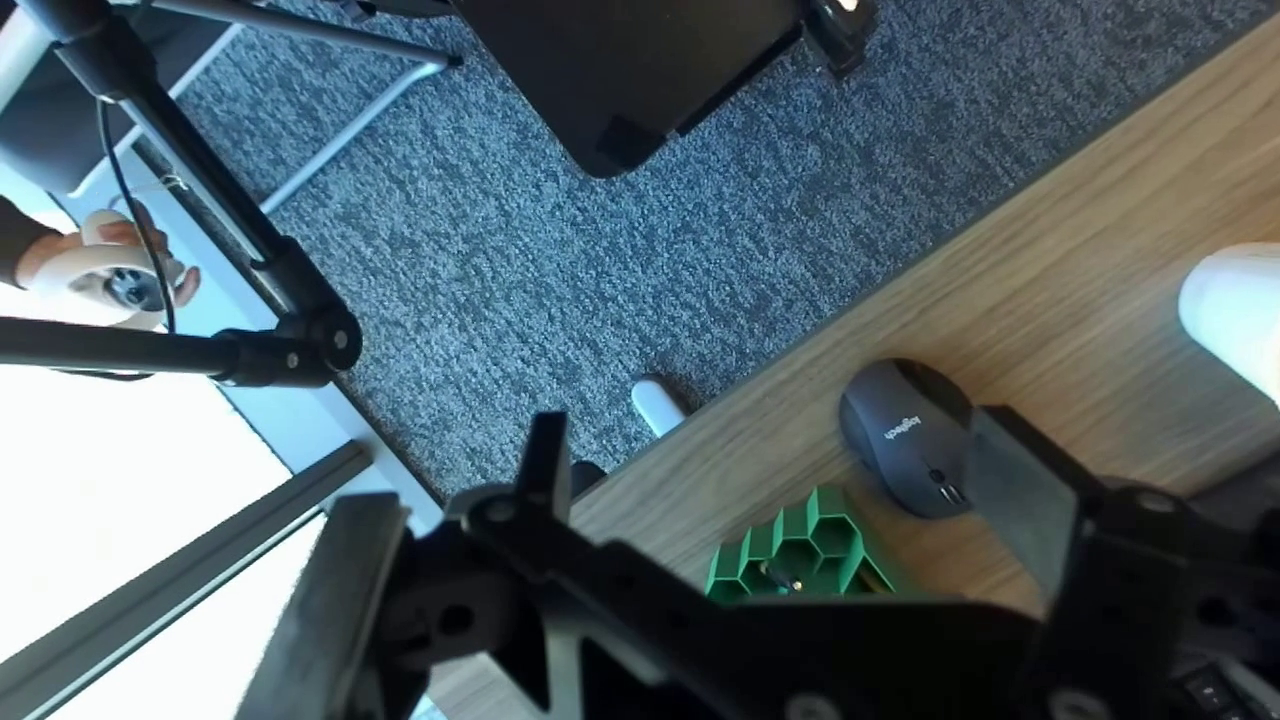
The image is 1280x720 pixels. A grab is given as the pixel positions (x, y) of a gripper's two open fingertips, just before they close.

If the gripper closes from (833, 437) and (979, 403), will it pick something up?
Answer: Yes

